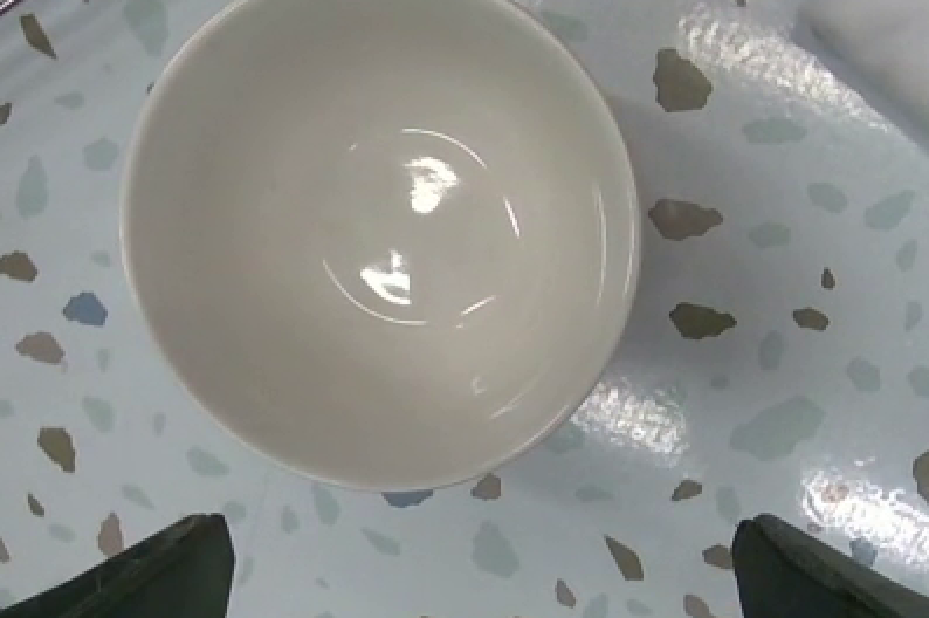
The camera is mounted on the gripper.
Find: distance between gripper tips and the small white bowl at x=382, y=207. Report lengths in cm. No need to be exact. Tell me briefly.

Straight-line range from the fingertips to the small white bowl at x=382, y=207: 14 centimeters.

